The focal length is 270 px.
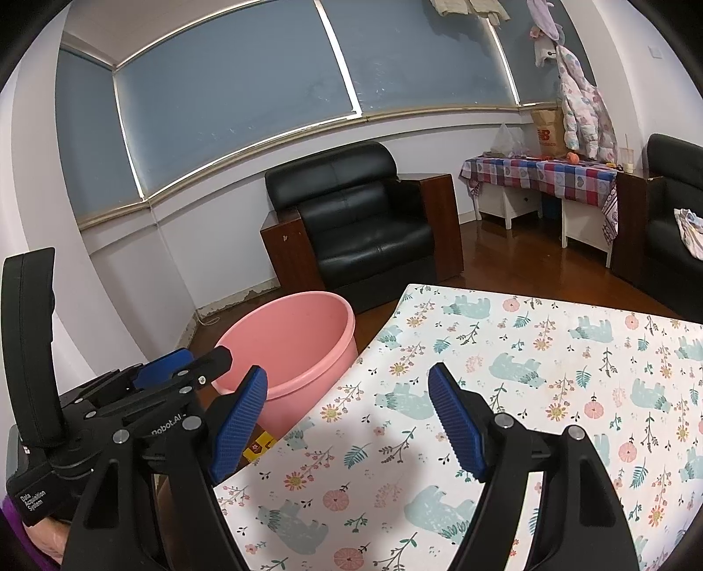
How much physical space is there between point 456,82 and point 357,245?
1705mm

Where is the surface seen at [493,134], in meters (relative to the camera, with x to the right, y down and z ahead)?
(1.212, -1.386, 1.753)

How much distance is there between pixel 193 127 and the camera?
50.78 inches

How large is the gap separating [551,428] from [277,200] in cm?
159.5

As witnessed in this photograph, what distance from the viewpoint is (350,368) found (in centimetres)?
31.2

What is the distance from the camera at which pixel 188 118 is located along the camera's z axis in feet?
4.096

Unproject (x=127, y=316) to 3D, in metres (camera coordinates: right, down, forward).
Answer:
(-1.141, 0.095, 1.040)

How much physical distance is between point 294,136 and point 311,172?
300mm

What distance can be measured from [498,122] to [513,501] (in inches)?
101.34

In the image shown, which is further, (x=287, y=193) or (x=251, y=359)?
(x=287, y=193)

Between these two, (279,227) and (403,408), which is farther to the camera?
(279,227)

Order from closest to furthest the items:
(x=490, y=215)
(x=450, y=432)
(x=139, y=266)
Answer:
(x=450, y=432) → (x=139, y=266) → (x=490, y=215)

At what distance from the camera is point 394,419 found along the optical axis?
0.244 metres

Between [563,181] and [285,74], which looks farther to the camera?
[285,74]

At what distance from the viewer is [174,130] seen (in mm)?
1253

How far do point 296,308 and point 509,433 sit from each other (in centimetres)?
42.1

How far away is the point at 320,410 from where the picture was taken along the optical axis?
0.875 ft

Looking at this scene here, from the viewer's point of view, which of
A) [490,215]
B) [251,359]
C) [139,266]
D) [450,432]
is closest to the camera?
[450,432]

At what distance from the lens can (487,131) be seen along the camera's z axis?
5.671ft

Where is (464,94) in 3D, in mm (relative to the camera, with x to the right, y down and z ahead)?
(910, -1618, 1557)

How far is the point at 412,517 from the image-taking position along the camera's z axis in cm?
15.3

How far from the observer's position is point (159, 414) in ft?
0.275

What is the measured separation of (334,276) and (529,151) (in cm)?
167.8
